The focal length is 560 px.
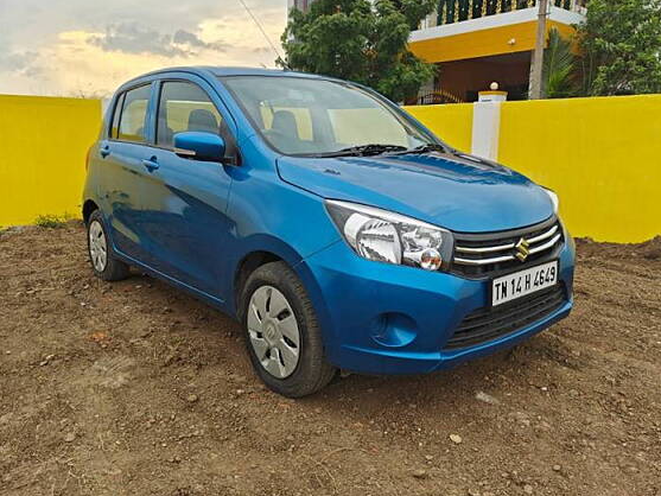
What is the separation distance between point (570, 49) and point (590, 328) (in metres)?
12.5

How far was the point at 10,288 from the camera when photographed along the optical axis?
458 centimetres

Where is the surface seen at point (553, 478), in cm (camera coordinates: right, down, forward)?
(87, 89, 217)

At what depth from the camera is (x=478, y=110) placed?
6.50 m

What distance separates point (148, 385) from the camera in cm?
292

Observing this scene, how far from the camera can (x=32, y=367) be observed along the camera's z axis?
10.3ft

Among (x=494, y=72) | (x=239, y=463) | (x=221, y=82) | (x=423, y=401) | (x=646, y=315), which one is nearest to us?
(x=239, y=463)

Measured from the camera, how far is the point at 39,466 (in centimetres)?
226

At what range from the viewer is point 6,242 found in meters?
6.28

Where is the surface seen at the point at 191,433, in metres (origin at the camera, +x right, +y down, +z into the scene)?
(-0.61, 0.82, 2.49)

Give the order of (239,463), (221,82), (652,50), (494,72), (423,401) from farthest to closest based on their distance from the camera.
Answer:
(494,72), (652,50), (221,82), (423,401), (239,463)

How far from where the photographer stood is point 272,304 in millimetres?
2608

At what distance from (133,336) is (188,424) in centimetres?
119

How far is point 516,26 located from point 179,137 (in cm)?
1383

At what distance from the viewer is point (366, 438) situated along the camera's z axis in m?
2.43

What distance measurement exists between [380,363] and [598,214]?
4.16 metres

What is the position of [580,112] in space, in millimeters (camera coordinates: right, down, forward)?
(2523, -1369, 5586)

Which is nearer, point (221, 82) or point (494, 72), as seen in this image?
point (221, 82)

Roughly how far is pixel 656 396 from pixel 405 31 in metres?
12.6

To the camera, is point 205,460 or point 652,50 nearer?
point 205,460

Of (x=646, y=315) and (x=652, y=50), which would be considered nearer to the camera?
(x=646, y=315)

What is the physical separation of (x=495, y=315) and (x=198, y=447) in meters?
1.38

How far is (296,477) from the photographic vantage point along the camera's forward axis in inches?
86.0
